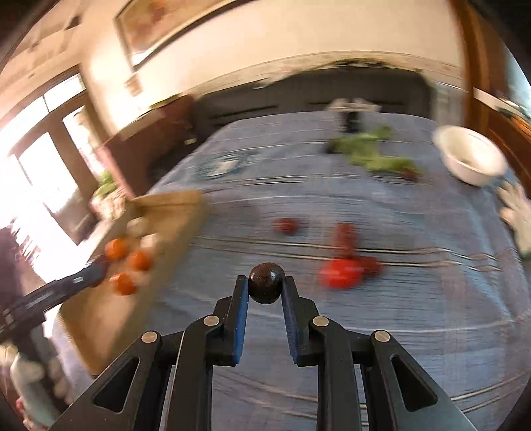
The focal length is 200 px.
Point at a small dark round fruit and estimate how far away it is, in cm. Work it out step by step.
Pixel: (266, 283)
Edge pixels: (266, 262), (266, 304)
Apparent size = 304 - 262 = 42 px
Actual size ≈ 2.5 cm
Distance = focal length × actual size / apparent size = 200 × 2.5 / 42 = 11.9 cm
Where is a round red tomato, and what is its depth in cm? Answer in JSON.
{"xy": [340, 272], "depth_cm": 17.2}
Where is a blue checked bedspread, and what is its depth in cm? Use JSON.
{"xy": [414, 318], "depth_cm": 13.3}
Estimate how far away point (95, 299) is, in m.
0.24
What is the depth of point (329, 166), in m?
0.32
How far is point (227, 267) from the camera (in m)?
0.24
